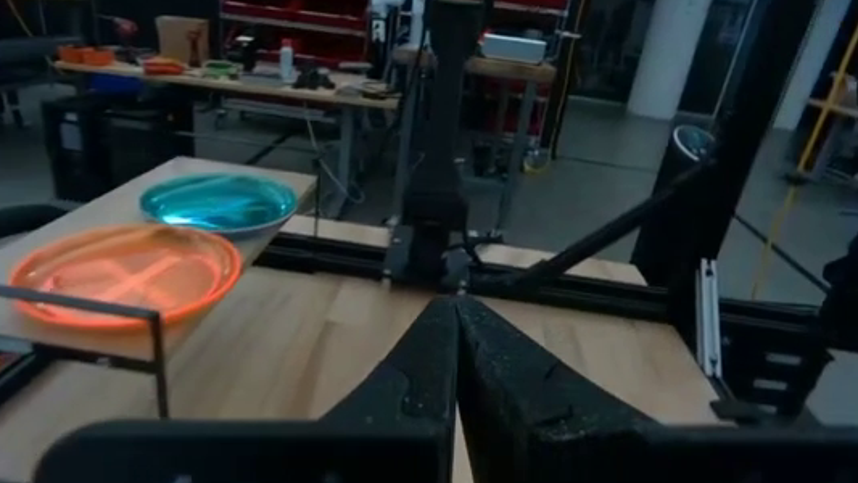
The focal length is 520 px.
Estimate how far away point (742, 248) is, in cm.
330.6
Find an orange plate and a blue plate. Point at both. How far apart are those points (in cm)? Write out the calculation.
Orange plate: at (158, 268), depth ≈ 42.5 cm
Blue plate: at (229, 205), depth ≈ 54.5 cm
Difference in the image plane ≈ 6.0 cm
Depth difference = 54.5 - 42.5 = 12.0 cm
Straight-line distance = √(difference in the image plane² + depth difference²) = √(6.0² + 12.0²) = 13.4 cm
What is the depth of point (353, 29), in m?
3.681
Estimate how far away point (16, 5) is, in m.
3.416
